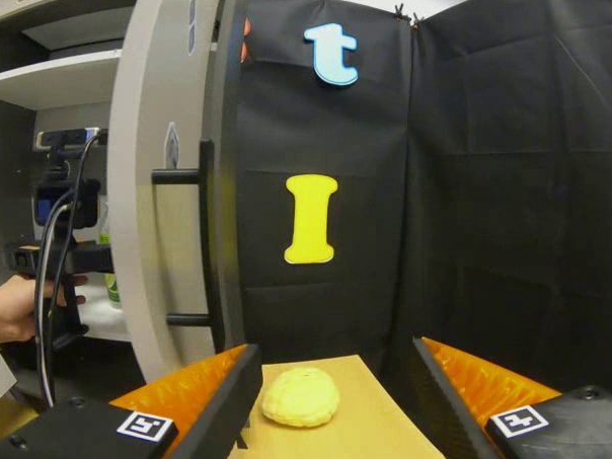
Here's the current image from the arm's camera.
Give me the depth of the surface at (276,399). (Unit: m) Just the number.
0.600
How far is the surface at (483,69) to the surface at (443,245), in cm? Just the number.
63.8
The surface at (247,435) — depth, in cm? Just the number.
54.8
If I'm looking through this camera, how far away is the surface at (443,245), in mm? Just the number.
967
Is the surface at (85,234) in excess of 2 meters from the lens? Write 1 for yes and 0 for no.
0
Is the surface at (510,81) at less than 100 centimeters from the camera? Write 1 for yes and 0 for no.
1
